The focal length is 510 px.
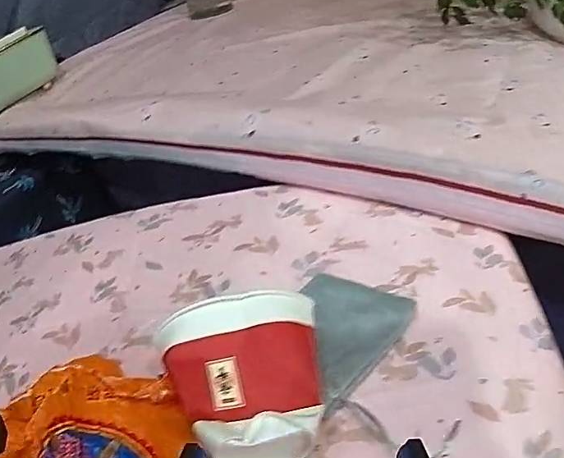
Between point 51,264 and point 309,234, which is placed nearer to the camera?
point 309,234

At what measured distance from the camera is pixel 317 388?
9.30 inches

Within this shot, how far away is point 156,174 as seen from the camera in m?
0.548

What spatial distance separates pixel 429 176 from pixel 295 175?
117 mm

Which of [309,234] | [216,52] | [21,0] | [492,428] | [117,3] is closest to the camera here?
[492,428]

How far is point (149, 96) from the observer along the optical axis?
609 millimetres

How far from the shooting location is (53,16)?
3.122 feet

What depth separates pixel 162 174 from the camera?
54.1 centimetres

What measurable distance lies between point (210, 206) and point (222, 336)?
0.202 metres

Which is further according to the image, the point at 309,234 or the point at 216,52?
the point at 216,52

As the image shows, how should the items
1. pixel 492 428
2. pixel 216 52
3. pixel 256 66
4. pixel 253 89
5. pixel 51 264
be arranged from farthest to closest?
pixel 216 52 → pixel 256 66 → pixel 253 89 → pixel 51 264 → pixel 492 428

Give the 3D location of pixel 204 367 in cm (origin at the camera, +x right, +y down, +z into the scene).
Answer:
(-4.0, 6.9, 24.9)

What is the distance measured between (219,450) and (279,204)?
0.243 metres

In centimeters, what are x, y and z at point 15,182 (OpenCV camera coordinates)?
(-40.0, -8.6, 69.6)

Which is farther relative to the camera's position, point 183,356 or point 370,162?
point 370,162

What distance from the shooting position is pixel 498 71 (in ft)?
1.676

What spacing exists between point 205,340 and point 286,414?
6.2 centimetres

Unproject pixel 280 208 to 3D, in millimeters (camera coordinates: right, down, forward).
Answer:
(-1, -17, 418)

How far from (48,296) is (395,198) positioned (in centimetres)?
28.8

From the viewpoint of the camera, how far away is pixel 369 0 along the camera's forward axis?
0.885 meters

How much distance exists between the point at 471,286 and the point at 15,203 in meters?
0.628

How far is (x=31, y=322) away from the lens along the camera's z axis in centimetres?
36.7

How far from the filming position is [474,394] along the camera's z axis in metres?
0.242
